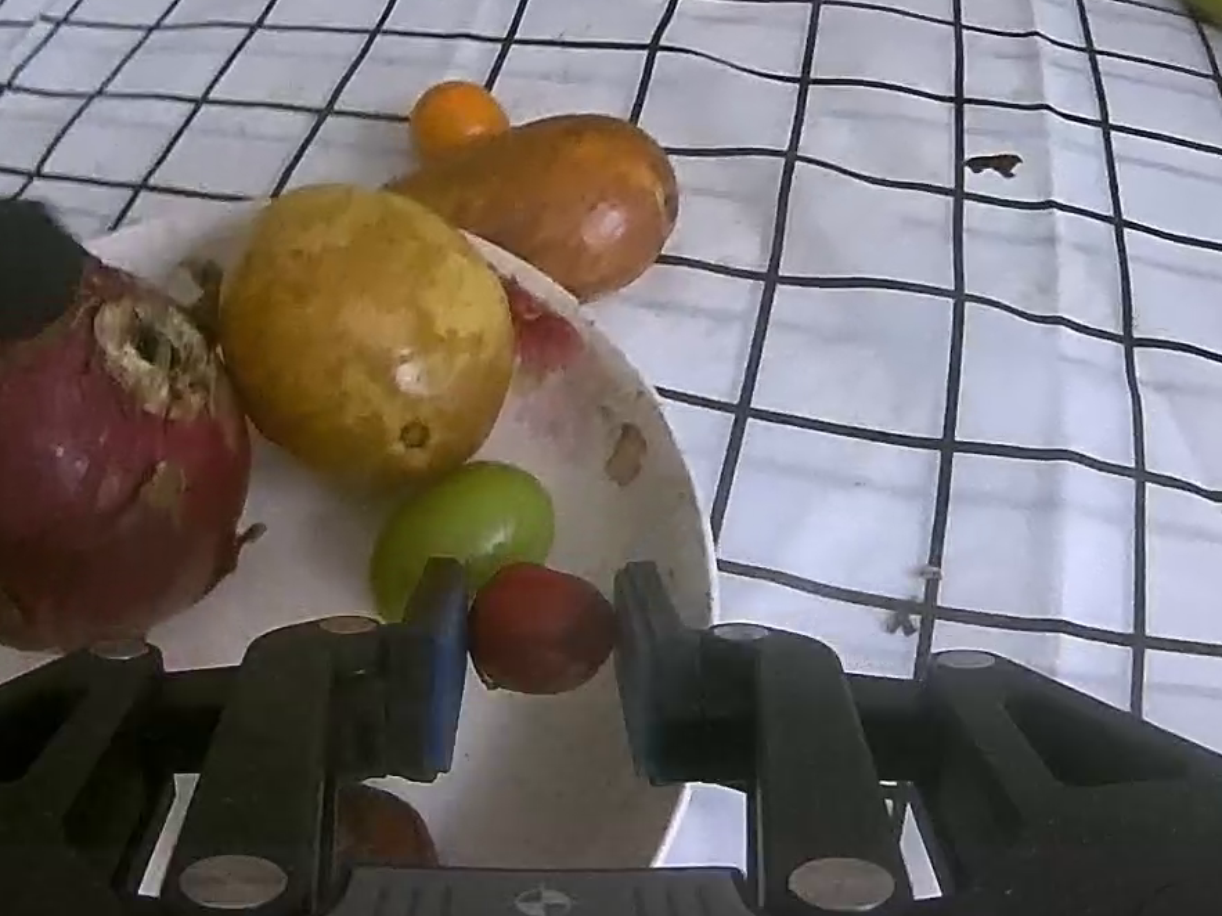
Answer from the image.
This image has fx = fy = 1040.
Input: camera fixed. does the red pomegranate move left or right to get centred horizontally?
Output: right
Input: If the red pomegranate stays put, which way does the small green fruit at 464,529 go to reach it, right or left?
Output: left
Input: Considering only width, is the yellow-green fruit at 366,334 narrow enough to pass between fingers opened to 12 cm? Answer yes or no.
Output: yes
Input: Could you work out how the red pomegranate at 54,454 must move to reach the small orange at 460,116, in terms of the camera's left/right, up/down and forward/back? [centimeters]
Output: right by 5.9; up by 7.6; forward by 10.6
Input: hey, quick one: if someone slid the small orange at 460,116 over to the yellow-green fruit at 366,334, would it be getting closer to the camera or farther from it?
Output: closer
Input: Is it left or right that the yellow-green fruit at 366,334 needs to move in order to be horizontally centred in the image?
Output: right
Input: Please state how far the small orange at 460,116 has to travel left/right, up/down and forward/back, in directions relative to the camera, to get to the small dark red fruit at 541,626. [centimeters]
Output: right by 2.1; down by 9.1; back by 14.2
